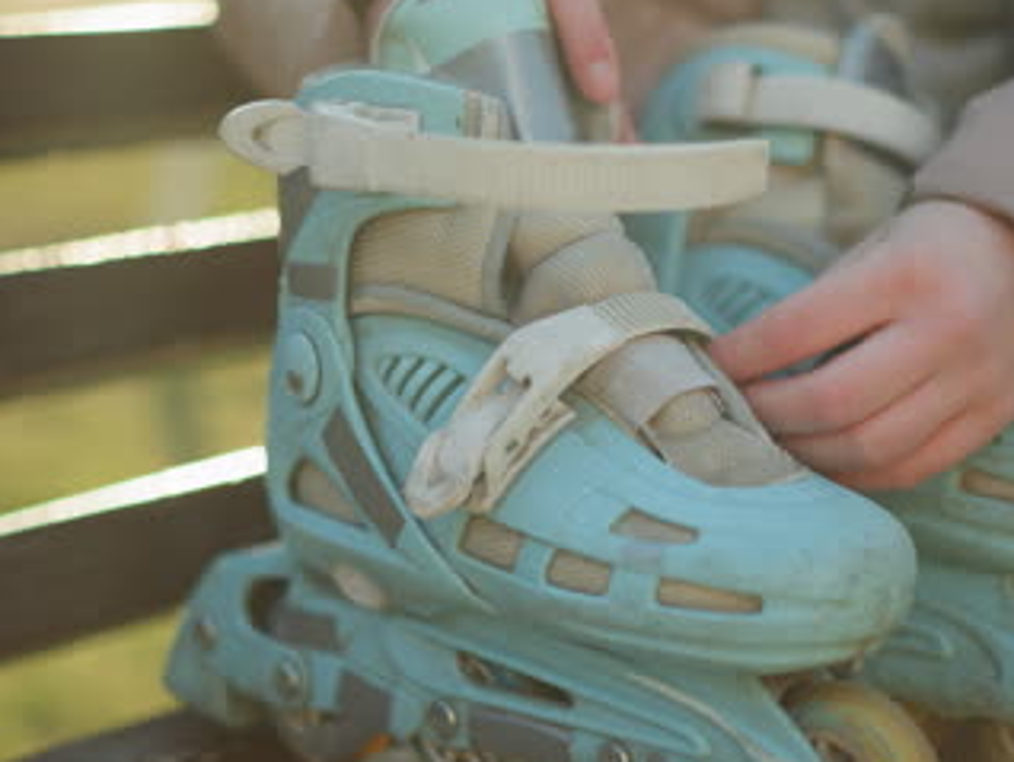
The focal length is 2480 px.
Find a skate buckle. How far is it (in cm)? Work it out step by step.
Position in the image: (489, 164)
Edges: (221, 138), (763, 189)
Size in the image = sqrt((763 - 221)^2 + (189 - 138)^2) = 544 px
Real size: about 19.0 cm
Distance from the camera = focal length * real size / size in the image = 2480 * 19.0 / 544 = 86.6 cm
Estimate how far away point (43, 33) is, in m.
1.256
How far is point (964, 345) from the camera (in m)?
0.947
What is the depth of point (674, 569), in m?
0.870
